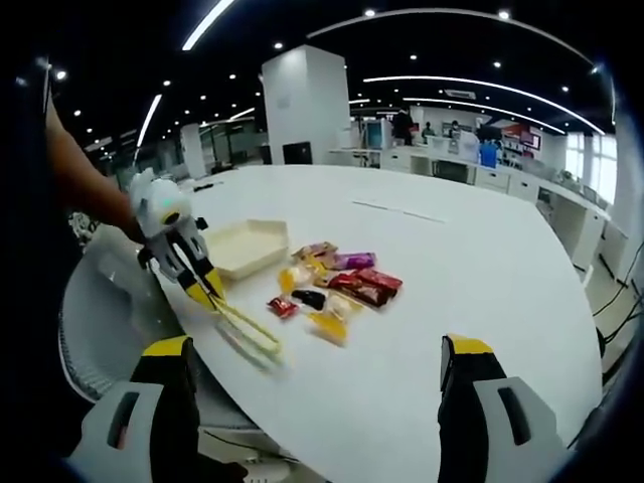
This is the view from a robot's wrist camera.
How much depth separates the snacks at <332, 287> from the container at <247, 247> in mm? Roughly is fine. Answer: ~134 millimetres
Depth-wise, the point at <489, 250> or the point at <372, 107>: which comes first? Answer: the point at <489, 250>
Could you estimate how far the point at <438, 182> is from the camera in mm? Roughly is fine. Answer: ~880 millimetres
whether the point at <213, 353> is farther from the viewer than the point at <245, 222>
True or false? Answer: false
